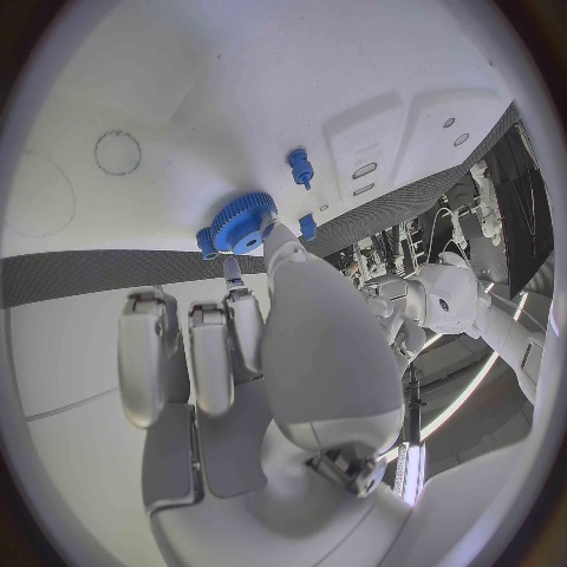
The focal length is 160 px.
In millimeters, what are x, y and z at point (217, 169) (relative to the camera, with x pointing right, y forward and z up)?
(-37, 84, 56)

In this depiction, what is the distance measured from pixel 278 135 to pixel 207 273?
0.28 m

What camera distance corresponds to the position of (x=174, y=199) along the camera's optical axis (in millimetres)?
88

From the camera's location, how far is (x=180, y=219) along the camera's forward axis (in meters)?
0.11

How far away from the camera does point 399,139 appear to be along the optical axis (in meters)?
0.09

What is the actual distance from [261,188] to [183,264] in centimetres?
16.9

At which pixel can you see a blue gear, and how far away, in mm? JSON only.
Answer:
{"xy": [242, 223], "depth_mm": 124}

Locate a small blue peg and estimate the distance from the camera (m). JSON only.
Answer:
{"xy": [301, 165], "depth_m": 0.092}

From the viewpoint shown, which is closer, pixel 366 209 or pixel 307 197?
pixel 307 197

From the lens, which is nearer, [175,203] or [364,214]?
[175,203]

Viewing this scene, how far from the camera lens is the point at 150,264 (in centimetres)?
17.2

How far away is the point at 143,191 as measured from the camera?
6.9 cm

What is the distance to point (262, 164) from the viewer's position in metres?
0.10

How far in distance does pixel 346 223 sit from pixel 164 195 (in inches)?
12.41

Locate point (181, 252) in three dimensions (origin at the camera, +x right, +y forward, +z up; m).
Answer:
(-0.126, 0.182, 0.033)

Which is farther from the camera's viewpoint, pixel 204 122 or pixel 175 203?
pixel 175 203

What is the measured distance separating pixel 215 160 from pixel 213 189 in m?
0.02

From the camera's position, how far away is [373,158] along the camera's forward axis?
109 mm

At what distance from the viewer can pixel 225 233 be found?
123 millimetres
